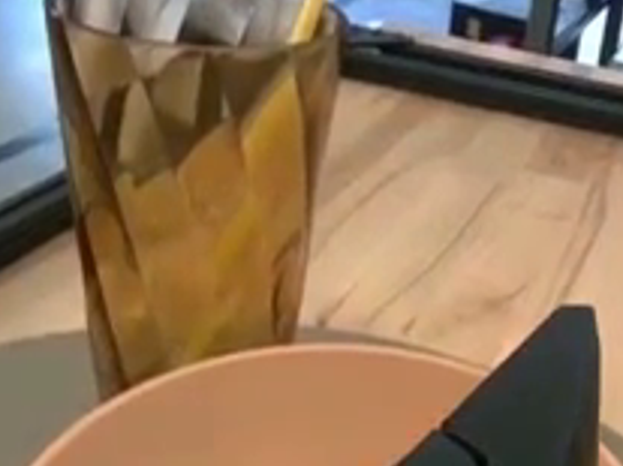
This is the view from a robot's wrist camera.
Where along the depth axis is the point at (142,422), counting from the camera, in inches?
10.9 in
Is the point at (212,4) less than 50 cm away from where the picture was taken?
Yes
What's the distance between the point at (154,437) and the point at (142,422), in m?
0.006 m
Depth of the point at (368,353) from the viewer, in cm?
29.4 cm
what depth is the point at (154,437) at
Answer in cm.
27.8 cm
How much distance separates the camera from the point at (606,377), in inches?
16.7 in
